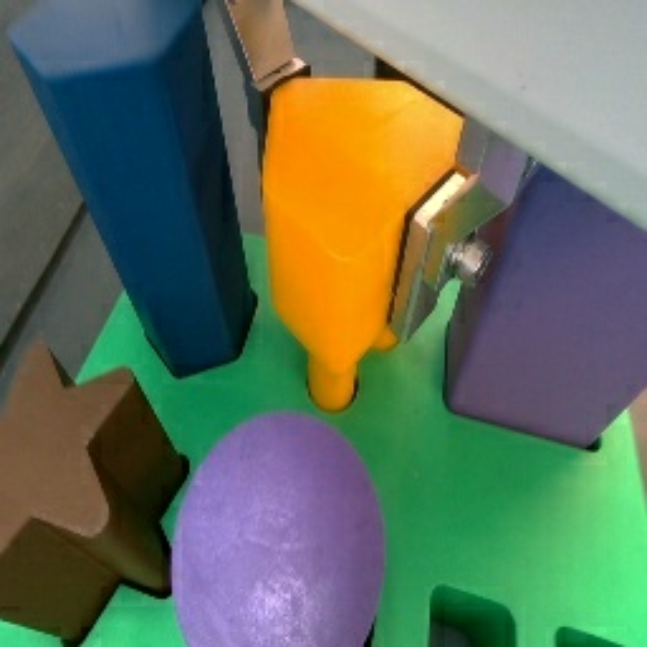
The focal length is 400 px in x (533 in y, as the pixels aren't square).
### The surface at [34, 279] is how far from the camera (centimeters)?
Close to 25.2 cm.

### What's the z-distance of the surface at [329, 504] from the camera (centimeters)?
It's about 9.4 cm away.

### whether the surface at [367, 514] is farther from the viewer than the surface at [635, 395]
no

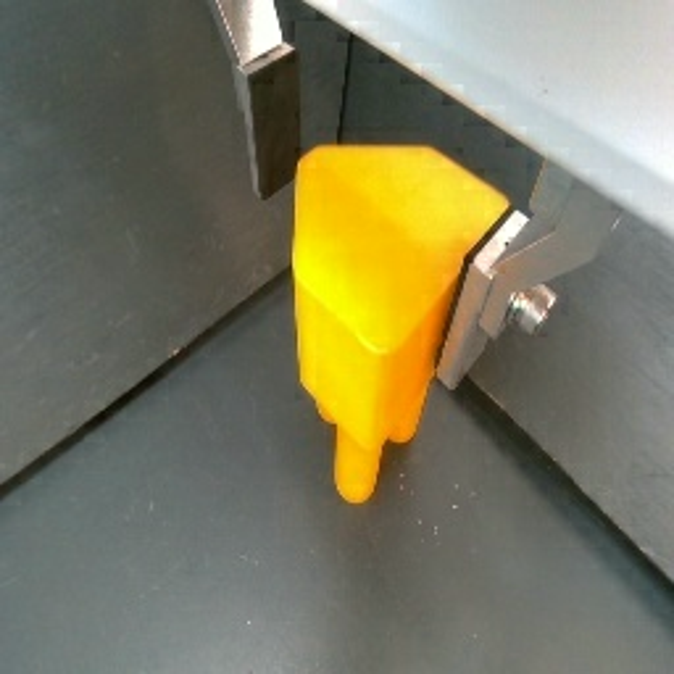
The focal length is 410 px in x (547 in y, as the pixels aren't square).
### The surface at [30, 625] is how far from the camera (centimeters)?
Close to 16.0 cm.

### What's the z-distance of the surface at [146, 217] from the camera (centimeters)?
It's about 20.0 cm away.

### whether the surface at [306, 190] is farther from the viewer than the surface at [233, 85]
no

